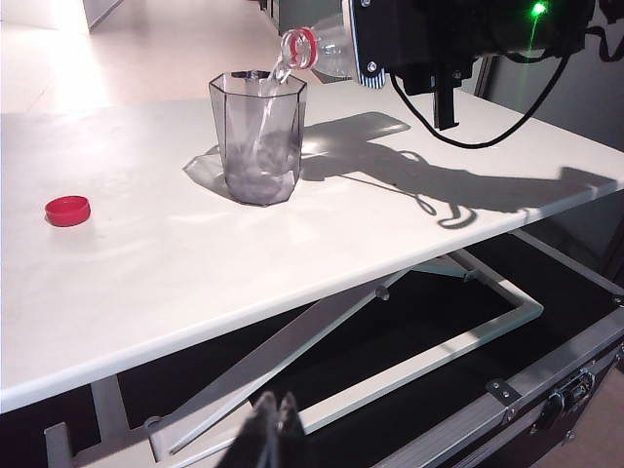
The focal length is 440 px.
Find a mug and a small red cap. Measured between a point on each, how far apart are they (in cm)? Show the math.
Mug: pixel (258, 146), depth ≈ 37.1 cm
Small red cap: pixel (67, 210), depth ≈ 36.2 cm
Difference in the image plane ≈ 16.3 cm
Depth difference = 37.1 − 36.2 = 0.9 cm
Total distance = √(difference in the image plane² + depth difference²) = √(16.3² + 0.9²) = 16.3 cm
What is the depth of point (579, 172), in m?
0.508
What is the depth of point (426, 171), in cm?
49.0
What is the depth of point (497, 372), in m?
0.588
